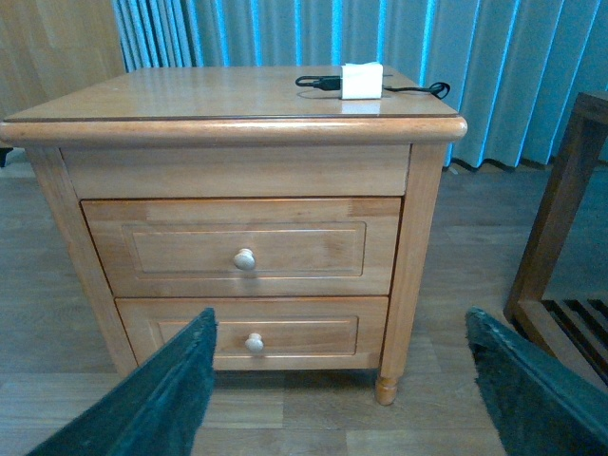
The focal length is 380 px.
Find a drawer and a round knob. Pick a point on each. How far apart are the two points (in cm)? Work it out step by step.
Drawer: pixel (172, 247), depth ~ 46.5 cm
Round knob: pixel (243, 258), depth ~ 44.9 cm
Gap across the image ~ 9.1 cm
Depth gap = 46.5 - 44.9 = 1.6 cm
Straight-line distance = sqrt(gap across the image**2 + depth gap**2) = sqrt(9.1**2 + 1.6**2) = 9.2 cm
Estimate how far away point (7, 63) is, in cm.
139.2
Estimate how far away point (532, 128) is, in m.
1.54
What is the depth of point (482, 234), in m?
1.12
